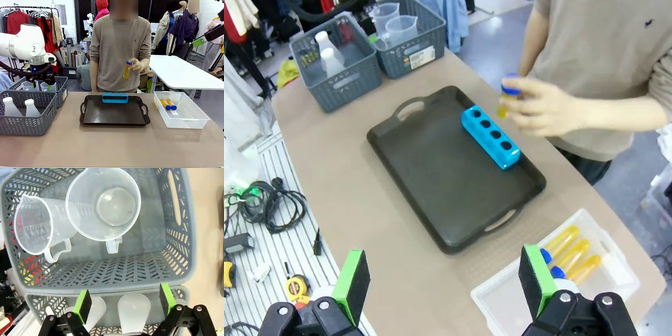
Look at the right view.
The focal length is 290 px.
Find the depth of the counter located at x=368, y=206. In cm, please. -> 65.5 cm.
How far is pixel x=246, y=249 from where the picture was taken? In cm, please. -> 74.5 cm.
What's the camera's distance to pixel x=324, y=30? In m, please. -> 0.854 m.
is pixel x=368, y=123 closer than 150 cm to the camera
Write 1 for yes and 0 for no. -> 1
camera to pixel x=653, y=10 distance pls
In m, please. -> 0.362 m.
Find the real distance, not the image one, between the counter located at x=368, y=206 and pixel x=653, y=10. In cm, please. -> 73.3 cm.
